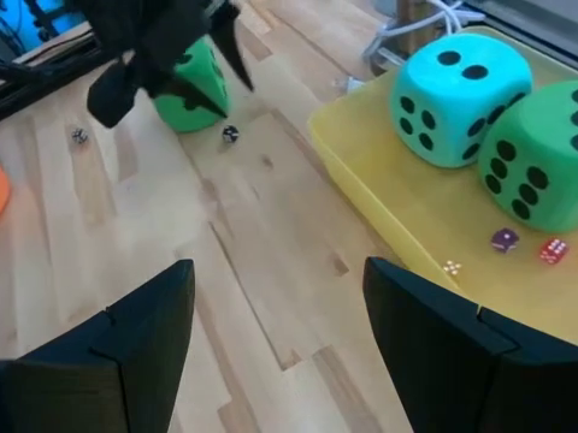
| the tray at [532, 284] depth from viewpoint (cm) | 30.4 |
| the spot at pixel [408, 65] depth from viewpoint (cm) | 33.8 |
| the spot at pixel [360, 217] depth from viewpoint (cm) | 36.4 |
| the spot at pixel [253, 144] depth from viewpoint (cm) | 43.8 |
| the table at [277, 362] depth from viewpoint (cm) | 30.8 |
| the spot at pixel [181, 295] depth from viewpoint (cm) | 8.7 |
| extra camera distance the spot at pixel [131, 167] compared to the spot at pixel [275, 384] (cm) | 16.2 |
